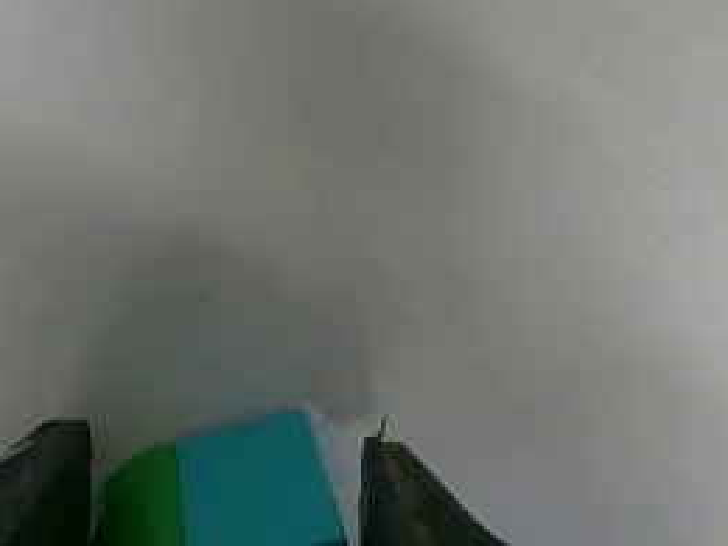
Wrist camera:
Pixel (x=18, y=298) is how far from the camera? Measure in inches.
5.5 inches.
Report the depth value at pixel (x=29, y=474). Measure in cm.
11.8 centimetres.
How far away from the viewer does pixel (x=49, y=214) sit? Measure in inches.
5.4 inches.
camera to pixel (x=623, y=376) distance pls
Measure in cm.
16.8 centimetres.
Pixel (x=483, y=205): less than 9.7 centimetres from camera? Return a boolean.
False
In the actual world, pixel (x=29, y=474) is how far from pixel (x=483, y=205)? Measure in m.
0.070 metres.
